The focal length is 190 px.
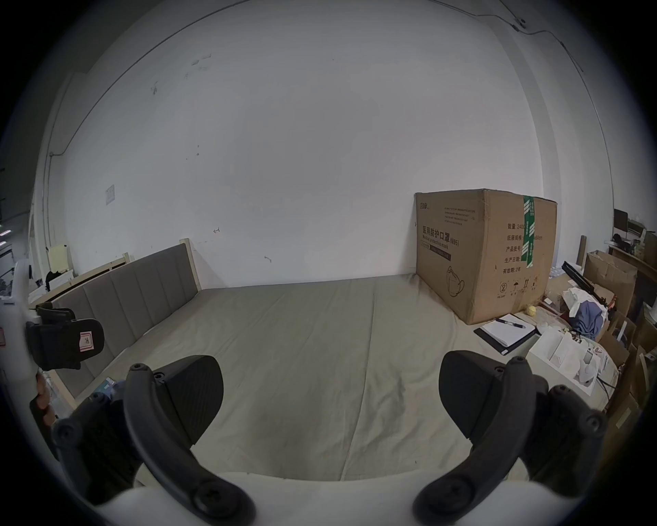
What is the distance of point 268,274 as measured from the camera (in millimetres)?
1197

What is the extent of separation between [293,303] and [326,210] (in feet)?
1.765

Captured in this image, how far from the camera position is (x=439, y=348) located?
1.678 ft

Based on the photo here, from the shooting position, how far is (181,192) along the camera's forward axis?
104.5cm

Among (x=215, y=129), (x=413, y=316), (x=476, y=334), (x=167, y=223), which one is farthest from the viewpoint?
(x=167, y=223)

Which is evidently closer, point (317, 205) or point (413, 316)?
point (413, 316)

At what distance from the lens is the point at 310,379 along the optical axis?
0.472 m

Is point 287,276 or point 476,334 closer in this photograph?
point 476,334

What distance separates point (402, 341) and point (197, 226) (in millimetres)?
1342

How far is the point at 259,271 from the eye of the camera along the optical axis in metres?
1.194

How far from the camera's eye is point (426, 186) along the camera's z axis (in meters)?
1.006

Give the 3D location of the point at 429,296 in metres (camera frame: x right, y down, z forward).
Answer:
(0.483, 0.159, 0.843)

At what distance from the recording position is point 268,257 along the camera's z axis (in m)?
1.165

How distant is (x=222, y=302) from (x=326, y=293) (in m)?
0.596

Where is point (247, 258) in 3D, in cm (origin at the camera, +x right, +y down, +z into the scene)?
(-51.0, -3.4, 117.1)

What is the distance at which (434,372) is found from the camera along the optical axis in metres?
0.429

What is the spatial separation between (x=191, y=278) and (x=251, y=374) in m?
0.976

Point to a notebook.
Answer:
(503, 334)
